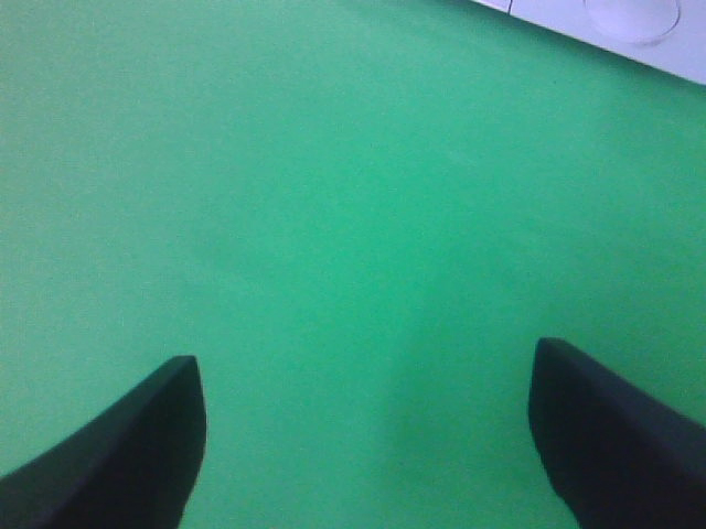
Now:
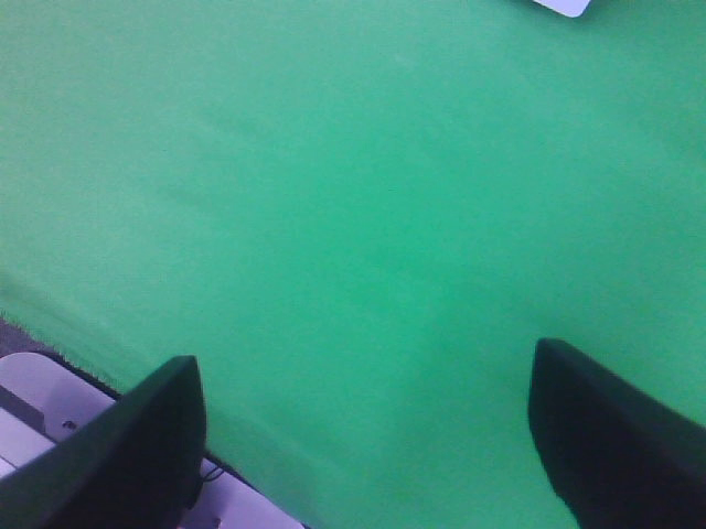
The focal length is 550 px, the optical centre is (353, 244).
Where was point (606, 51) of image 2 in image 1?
out of view
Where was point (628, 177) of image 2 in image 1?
out of view
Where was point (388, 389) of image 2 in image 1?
out of view
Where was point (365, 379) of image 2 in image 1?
out of view
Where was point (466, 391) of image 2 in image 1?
out of view
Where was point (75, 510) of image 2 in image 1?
on the gripper
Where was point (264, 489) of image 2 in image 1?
out of view
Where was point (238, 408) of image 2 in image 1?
out of view
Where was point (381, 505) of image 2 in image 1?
out of view
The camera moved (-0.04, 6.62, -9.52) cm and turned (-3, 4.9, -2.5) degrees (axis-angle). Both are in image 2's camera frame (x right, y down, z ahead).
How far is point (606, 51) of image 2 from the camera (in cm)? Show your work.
Same point in image 1: out of view, so can't triangulate
Depth ≈ 35.8 cm
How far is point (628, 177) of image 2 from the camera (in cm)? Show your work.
Same point in image 1: out of view, so can't triangulate
Depth ≈ 34.3 cm
